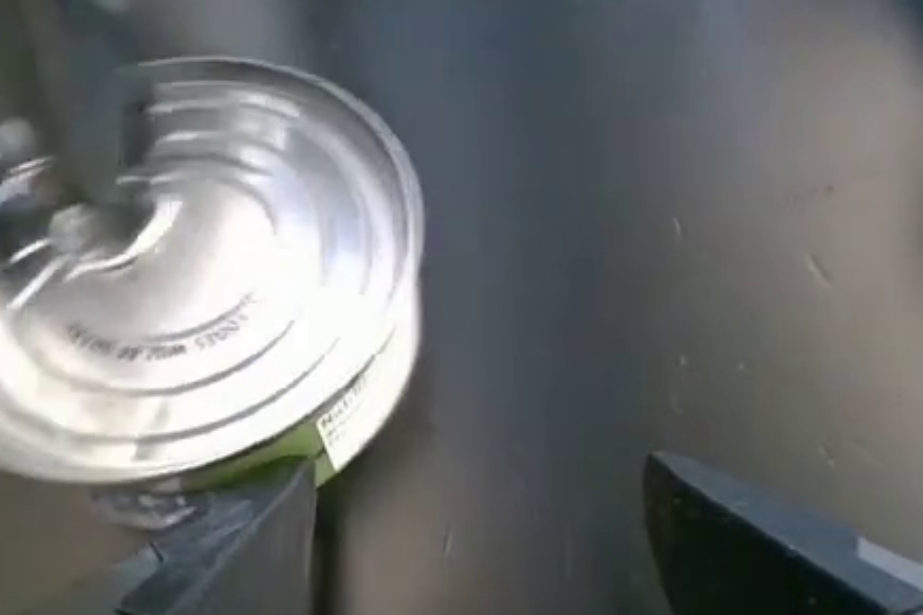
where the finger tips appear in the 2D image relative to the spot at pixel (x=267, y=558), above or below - Above.
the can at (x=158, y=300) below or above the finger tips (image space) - Above.
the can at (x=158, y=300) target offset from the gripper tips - Left 5.5 cm, up 2.4 cm, forward 1.9 cm.
